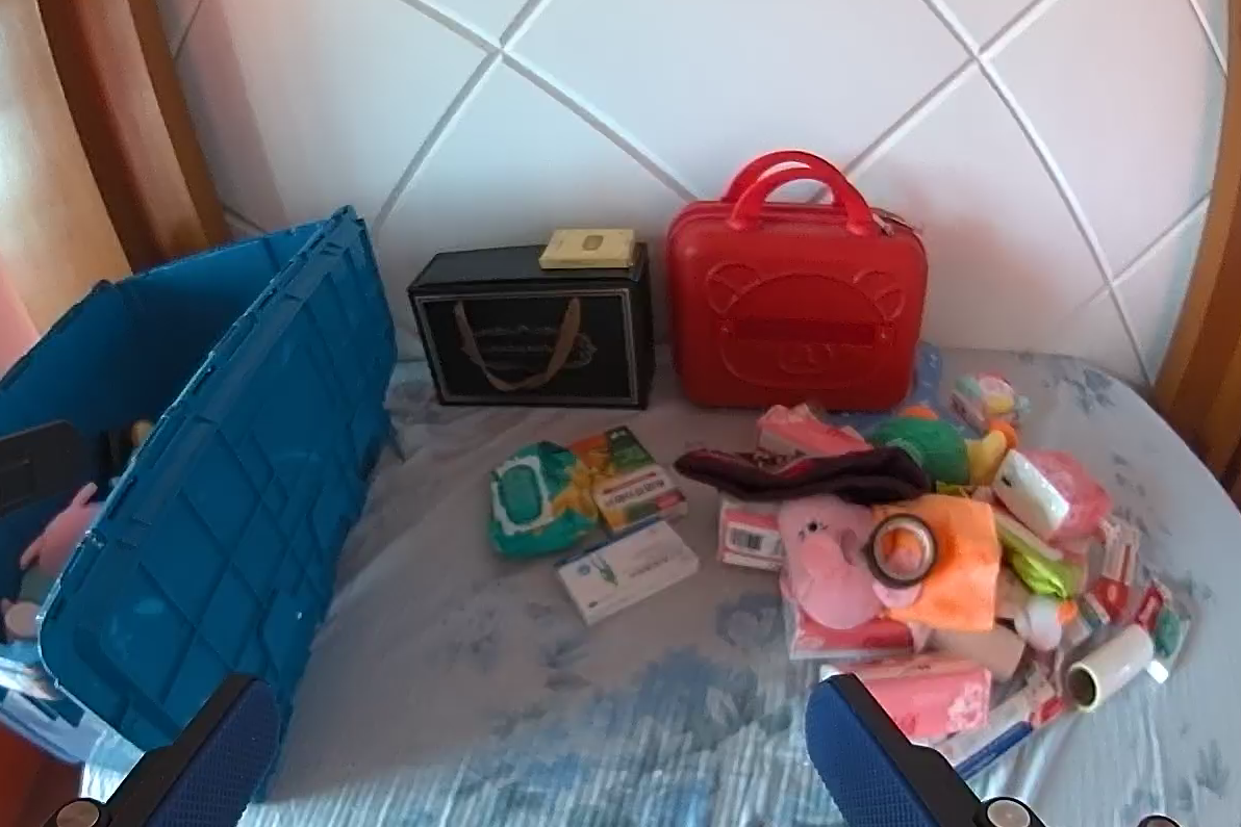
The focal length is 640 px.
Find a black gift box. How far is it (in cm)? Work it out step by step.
Position in the image: (535, 336)
Opposite edges: (530, 245), (533, 407)
Apparent span = √((533 − 530)² + (407 − 245)²) = 162 px
Actual span ≈ 20.5 cm
Depth = focal length × actual span ÷ apparent span = 640 × 20.5 ÷ 162 = 81.0 cm
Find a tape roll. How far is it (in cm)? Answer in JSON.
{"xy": [905, 545], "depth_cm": 43.5}
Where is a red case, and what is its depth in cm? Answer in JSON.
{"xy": [795, 311], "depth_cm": 63.8}
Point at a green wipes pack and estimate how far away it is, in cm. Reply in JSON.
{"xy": [531, 506], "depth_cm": 65.5}
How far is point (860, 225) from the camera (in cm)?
58.7
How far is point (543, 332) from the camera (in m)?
0.74
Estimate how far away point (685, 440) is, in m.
0.74
